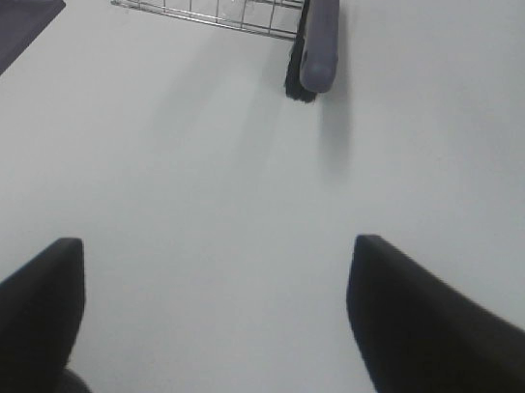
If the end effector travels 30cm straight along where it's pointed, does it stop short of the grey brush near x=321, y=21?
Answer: yep
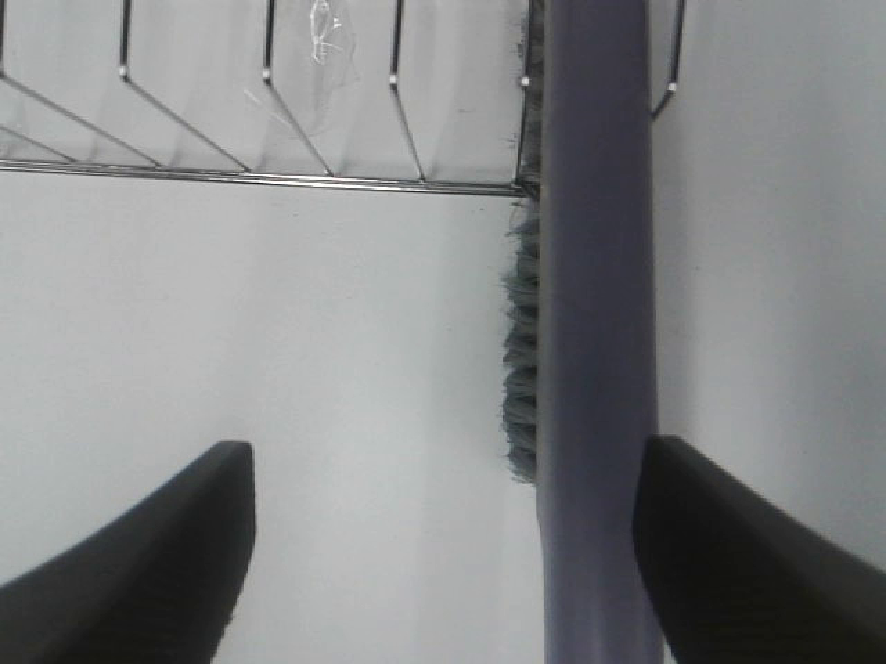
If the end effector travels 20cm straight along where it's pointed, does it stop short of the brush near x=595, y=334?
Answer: nope
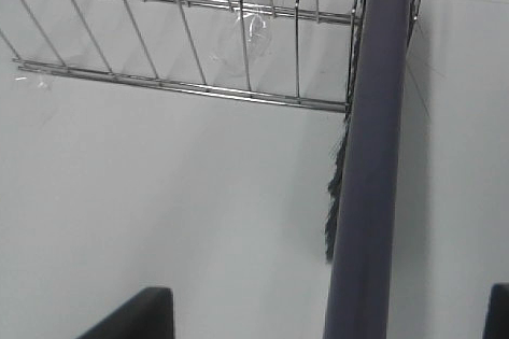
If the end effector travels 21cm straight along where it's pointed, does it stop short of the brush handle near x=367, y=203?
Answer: nope
